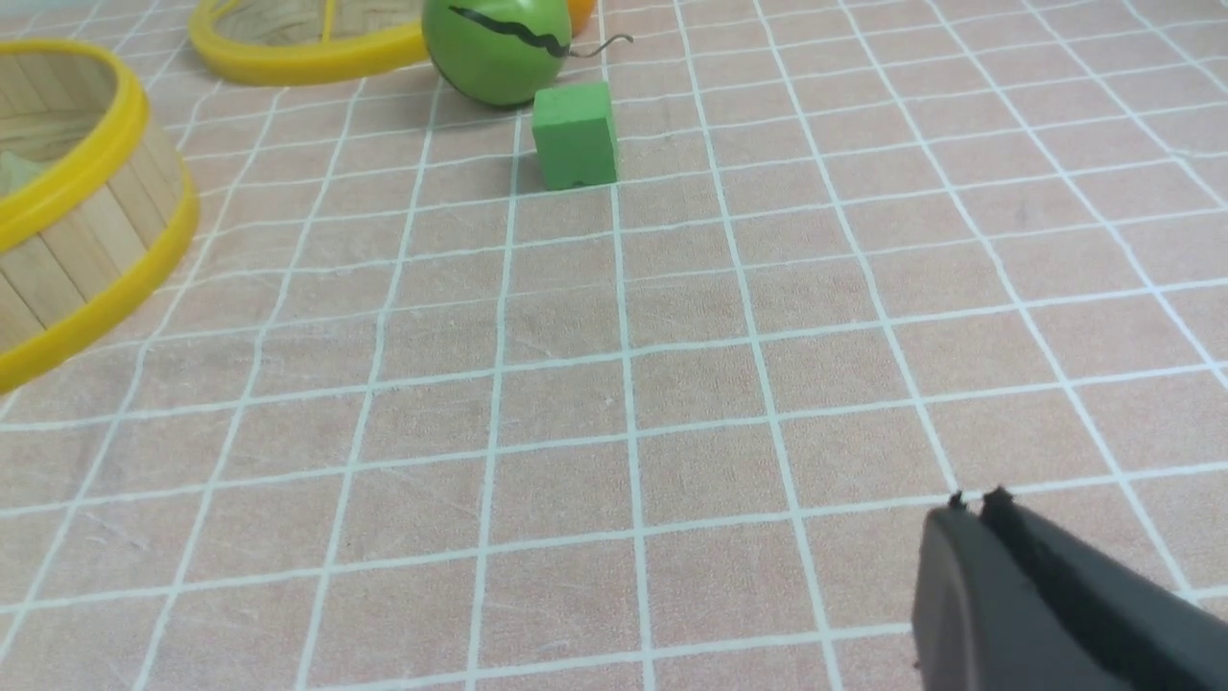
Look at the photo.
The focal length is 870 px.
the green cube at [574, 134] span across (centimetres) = 3.6
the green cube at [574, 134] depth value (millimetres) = 399
